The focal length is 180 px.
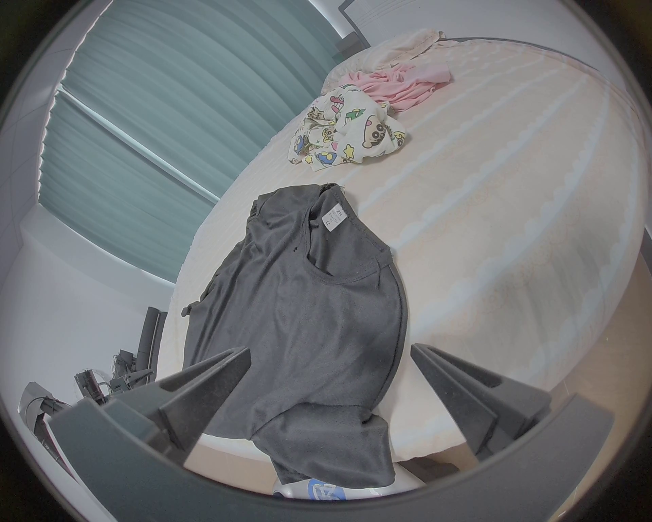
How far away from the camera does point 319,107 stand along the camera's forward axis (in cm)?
31.7

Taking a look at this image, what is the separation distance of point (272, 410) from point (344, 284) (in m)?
0.159

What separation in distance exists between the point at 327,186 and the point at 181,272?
1.269 m

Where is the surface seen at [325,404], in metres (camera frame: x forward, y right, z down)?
(0.127, 0.000, 0.124)

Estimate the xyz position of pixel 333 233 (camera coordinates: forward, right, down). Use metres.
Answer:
(0.217, 0.010, -0.034)

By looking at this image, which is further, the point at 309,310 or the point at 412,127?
the point at 412,127

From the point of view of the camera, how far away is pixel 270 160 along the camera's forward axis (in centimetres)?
68.2

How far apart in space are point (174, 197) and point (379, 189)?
6.585 feet

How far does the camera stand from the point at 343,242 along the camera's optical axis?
0.210 meters

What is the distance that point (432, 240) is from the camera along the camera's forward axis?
14.5cm

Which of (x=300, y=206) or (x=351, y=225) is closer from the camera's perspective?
(x=351, y=225)

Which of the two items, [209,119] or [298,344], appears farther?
[209,119]

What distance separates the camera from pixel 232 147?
1.246 meters

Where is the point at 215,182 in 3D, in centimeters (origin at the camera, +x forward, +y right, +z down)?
(141.1, -103.6, -74.4)

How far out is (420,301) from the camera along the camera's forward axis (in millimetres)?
131

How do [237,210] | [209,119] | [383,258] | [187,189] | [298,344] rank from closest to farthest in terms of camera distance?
[383,258]
[298,344]
[237,210]
[209,119]
[187,189]

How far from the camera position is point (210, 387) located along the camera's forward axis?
53mm

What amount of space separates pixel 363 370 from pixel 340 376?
0.023 m

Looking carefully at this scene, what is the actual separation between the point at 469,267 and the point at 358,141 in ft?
0.705

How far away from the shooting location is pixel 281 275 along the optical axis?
0.828 feet

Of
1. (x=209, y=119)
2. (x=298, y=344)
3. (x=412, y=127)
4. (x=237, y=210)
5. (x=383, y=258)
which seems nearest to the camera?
(x=383, y=258)

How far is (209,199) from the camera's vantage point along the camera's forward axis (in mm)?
1492

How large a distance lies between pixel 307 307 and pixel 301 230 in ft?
0.389
